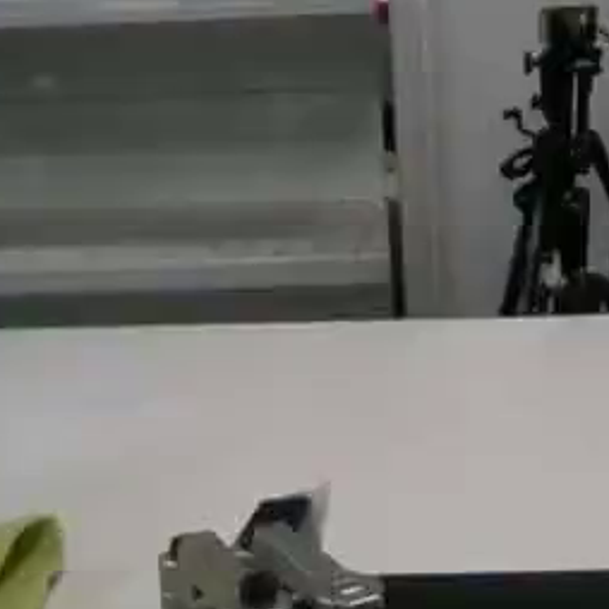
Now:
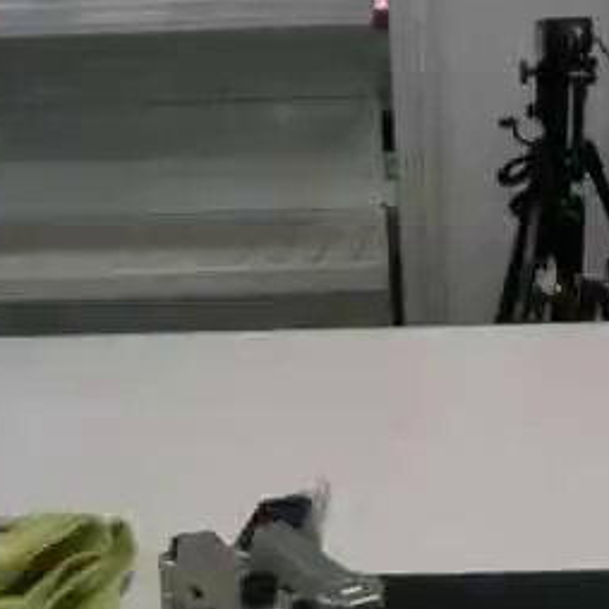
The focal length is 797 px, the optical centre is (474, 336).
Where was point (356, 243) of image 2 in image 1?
[357, 236]
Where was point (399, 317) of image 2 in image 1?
[400, 310]
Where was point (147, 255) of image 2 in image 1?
[147, 248]
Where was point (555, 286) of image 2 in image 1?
[559, 279]
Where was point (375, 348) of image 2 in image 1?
[375, 342]
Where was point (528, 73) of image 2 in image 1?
[532, 63]
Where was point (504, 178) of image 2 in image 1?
[508, 170]
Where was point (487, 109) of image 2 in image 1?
[489, 102]
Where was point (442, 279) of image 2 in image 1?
[445, 272]
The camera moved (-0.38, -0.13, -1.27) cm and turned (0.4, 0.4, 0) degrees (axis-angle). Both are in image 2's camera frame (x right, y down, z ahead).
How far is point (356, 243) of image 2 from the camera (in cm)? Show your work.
Same point in image 1: (357, 236)
Lens distortion: small
Without the rotation = (357, 236) rotated by (-0.4, -0.4, 0) degrees = (351, 242)
Shift in x = 351 - 356 = -5 px, too small to triangulate
Depth by eye ≈ 127.8 cm
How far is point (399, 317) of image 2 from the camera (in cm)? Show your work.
Same point in image 1: (400, 310)
Lens distortion: small
Without the rotation = (400, 310) rotated by (-0.4, -0.4, 0) degrees = (394, 316)
Shift in x = 394 - 399 = -5 px, too small to triangulate
Depth by eye ≈ 106.1 cm
